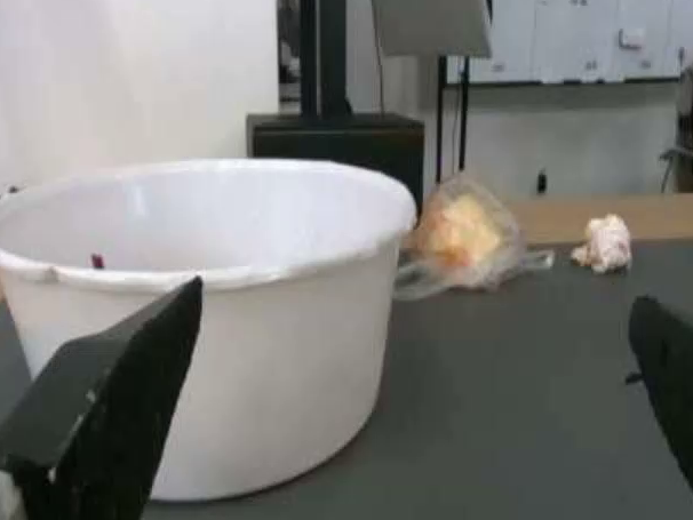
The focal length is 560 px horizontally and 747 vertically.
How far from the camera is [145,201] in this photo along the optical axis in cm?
40.2

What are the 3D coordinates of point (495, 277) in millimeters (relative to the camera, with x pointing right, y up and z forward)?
(132, -11, 487)

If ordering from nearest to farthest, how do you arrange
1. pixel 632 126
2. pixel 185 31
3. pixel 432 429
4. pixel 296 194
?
1. pixel 432 429
2. pixel 296 194
3. pixel 185 31
4. pixel 632 126

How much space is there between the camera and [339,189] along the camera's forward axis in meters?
0.392

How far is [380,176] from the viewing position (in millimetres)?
367

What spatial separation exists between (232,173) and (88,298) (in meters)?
0.214

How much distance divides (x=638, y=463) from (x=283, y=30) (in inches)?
95.06

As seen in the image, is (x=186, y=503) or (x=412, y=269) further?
(x=412, y=269)

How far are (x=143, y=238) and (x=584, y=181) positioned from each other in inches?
134.25

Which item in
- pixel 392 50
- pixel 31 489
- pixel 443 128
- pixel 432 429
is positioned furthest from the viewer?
pixel 443 128

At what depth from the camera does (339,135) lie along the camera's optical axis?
2.079 ft

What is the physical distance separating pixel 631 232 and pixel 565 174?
290.6 centimetres

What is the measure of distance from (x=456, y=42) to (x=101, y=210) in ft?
5.561

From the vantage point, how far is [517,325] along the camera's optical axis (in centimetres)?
42.5

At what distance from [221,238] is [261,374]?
198mm

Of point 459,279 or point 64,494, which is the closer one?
point 64,494

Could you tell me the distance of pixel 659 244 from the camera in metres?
0.610

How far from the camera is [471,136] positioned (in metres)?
3.223

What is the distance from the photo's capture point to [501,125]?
10.645ft

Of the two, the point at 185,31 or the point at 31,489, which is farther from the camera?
the point at 185,31

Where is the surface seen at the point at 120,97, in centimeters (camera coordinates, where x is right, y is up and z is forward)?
(-29.1, 15.6, 74.2)

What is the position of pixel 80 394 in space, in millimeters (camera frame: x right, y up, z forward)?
(-41, -16, 86)

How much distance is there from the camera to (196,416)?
236 mm
